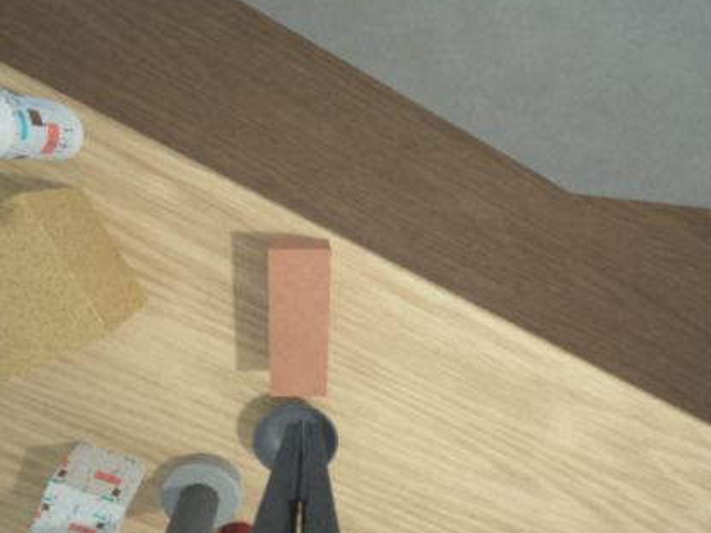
Which one is closer up, the block near (299,316) or the bowl near (276,426)?
The block.
From where this photo was taken, how far away is the point at (207,183) in mm?
359 millimetres.
Compared with the point at (195,48), is the point at (670,325) closer to the camera? True or false?
False.
Tell me which of the point at (486,2) and the point at (55,19) sits nearer to the lens.
The point at (486,2).
What's the distance from my viewpoint to the point at (187,301) in mm?
382 millimetres.
Distance of the point at (643,451) from the lens in mm?
490 millimetres.
The block near (299,316) and the bowl near (276,426): distance in mm?
153 millimetres.
How far is the point at (670,325) away from the point at (195,48) in mm?
1772 millimetres.
